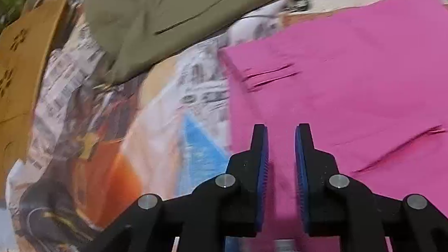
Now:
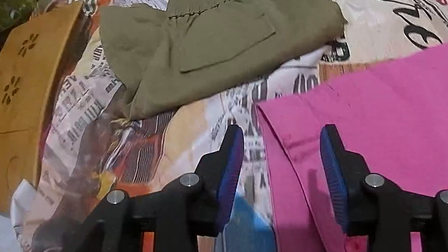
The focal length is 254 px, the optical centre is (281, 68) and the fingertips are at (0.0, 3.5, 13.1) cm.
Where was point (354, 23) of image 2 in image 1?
out of view
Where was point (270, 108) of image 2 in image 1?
[233, 54]
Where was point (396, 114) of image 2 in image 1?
[356, 52]
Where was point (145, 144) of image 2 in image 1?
[125, 104]
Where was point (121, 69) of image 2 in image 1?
[103, 40]
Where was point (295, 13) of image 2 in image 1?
out of view
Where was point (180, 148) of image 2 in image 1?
[151, 98]
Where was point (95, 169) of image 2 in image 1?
[79, 133]
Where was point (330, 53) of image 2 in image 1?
[291, 4]
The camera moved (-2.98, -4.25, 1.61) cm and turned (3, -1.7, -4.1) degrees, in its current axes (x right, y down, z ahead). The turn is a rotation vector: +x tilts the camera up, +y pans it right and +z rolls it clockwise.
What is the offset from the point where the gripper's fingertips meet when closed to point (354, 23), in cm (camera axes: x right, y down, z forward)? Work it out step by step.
In image 1: out of view, so can't triangulate
Estimated depth ~ 31.5 cm
Right of the camera ~ 9.5 cm
Down from the camera ~ -5.8 cm
Offset = (right, down, depth) - fingertips = (9.5, -5.8, 31.5) - (0.0, 3.5, 13.1) = (9.5, -9.3, 18.4) cm
Would closing now pinch that exact spot? no
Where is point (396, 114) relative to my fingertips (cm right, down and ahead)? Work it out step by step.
In image 1: (356, 52)
Lens distortion: too large to triangulate
Estimated depth ~ 22.9 cm
Right of the camera ~ 11.3 cm
Down from the camera ~ 4.5 cm
Offset = (right, down, depth) - fingertips = (11.3, 4.5, 22.9) - (0.0, 3.5, 13.1) = (11.3, 1.0, 9.8) cm
Would closing now pinch that exact spot? no
